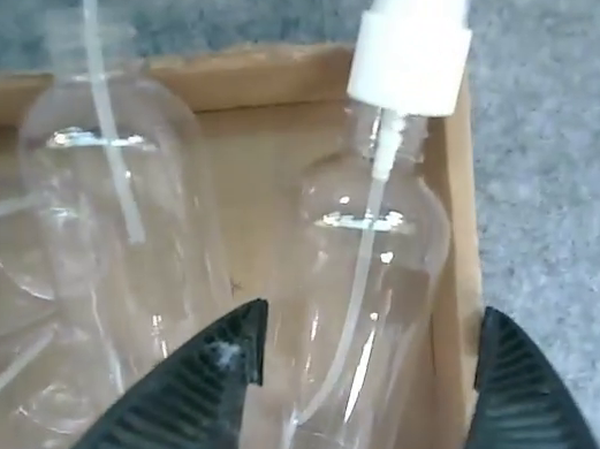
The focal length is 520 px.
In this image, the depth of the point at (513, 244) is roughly 6.2 inches.
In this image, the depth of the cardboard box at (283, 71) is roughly 5.1 inches.
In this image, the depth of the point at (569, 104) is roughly 6.0 inches.
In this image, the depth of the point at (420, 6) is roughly 3.7 inches.
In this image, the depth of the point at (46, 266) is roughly 6.8 inches.
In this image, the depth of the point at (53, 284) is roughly 6.8 inches.
